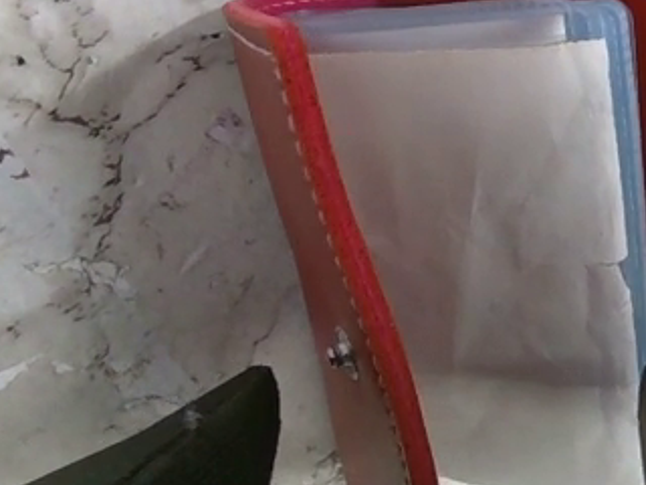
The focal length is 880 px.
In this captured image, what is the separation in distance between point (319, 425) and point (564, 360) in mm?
70

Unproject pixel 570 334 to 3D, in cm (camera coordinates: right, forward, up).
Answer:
(4.1, 14.2, -1.5)

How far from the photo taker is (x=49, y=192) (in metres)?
0.164

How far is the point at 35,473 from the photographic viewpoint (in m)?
0.175

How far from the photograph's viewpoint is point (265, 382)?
0.456 feet

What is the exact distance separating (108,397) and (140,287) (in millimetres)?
22

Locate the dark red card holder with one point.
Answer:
[332, 287]

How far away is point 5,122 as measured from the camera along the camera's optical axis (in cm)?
15.9

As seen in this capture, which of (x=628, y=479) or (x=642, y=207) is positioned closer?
(x=642, y=207)

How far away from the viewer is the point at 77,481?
0.098 meters

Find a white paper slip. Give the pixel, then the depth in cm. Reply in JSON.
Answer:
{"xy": [485, 245], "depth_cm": 13.6}

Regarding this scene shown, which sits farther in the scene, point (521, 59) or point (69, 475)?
point (521, 59)

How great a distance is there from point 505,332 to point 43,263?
0.271 ft

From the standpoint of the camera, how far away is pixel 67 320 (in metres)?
0.171

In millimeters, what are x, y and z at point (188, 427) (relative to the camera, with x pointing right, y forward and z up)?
(-16, 115, -23)

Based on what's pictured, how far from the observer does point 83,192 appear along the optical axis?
0.166m

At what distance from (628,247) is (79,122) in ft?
0.317

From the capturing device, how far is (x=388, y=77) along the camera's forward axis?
4.98 inches

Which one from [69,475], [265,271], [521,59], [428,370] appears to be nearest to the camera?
[69,475]
